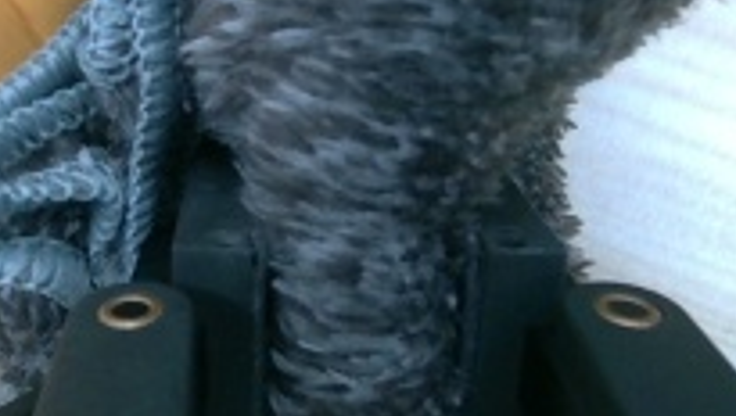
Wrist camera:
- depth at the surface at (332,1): 6.7 centimetres
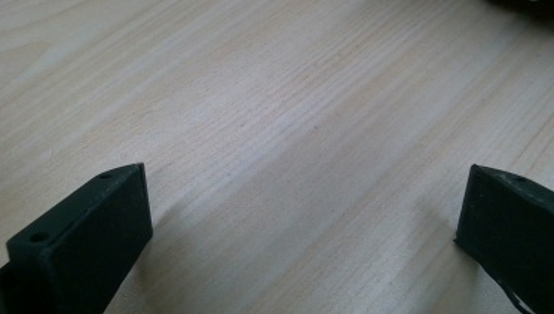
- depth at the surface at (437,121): 11.7 centimetres
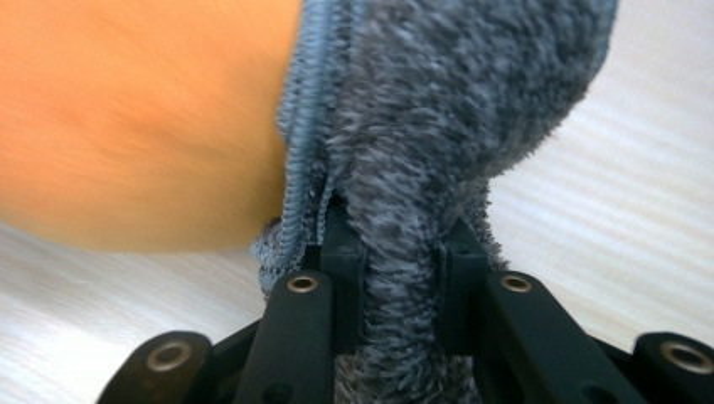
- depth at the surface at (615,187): 18.1 centimetres
